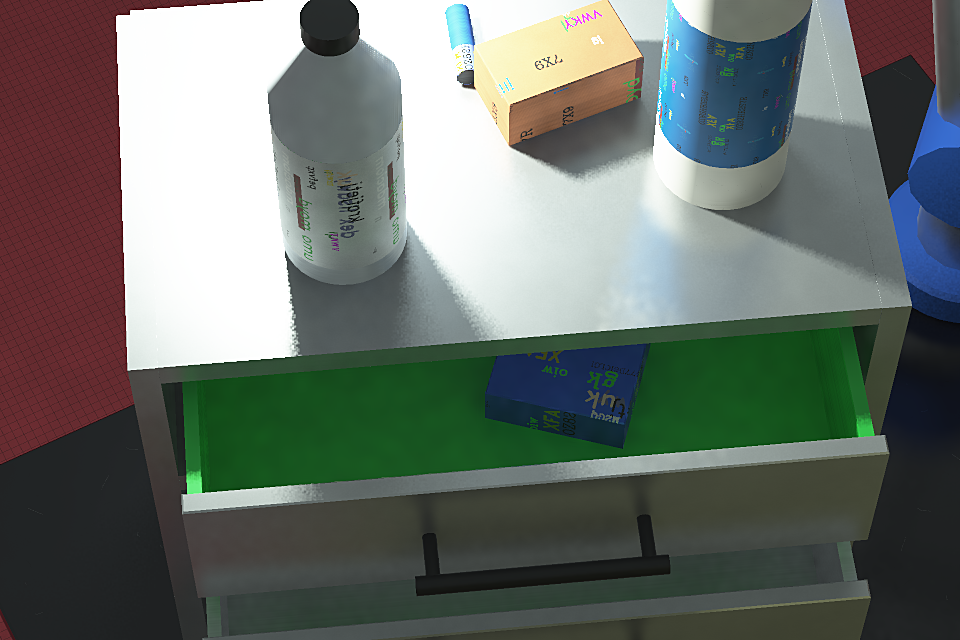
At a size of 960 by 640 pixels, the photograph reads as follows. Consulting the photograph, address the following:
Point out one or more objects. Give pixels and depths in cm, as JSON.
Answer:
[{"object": "box", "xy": [569, 391], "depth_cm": 155.1}, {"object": "battery", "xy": [461, 42], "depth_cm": 156.1}]

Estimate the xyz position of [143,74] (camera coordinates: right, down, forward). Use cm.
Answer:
(-19.6, -14.3, 156.6)

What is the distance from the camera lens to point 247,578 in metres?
1.50

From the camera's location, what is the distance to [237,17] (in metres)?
1.59

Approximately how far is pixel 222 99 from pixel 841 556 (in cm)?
44.9

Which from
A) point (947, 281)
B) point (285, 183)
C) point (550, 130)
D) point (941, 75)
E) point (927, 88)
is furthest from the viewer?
point (927, 88)

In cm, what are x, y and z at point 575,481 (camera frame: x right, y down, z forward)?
(5.1, 8.7, 144.2)

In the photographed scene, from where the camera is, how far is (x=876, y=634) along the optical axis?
191.6 cm

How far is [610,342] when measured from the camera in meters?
1.48

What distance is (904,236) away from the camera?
81.15 inches

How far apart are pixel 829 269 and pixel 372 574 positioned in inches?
12.11

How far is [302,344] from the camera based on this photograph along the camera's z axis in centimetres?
146.5

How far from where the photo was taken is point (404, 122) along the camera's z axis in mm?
1547

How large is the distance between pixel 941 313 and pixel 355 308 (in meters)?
0.71

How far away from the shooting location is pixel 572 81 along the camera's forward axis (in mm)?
1515

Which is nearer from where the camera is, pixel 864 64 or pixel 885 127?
pixel 885 127

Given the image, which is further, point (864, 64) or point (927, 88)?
point (864, 64)

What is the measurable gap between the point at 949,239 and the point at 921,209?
4.0 centimetres
